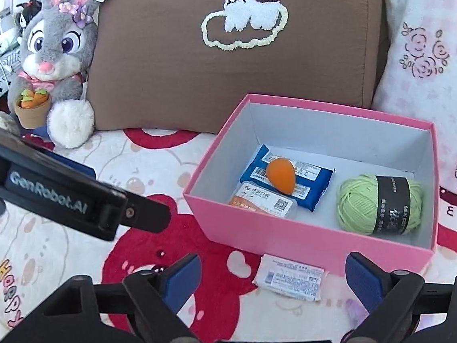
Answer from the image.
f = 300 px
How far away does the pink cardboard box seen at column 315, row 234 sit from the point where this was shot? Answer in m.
0.306 metres.
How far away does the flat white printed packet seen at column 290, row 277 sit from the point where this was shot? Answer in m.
0.361 metres.
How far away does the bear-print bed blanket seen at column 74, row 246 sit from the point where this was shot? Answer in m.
0.423 metres.
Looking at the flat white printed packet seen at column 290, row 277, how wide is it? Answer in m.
0.045 metres.
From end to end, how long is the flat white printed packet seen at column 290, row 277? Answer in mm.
82 millimetres.
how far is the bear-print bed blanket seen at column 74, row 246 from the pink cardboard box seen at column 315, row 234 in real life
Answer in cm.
40.2 centimetres.
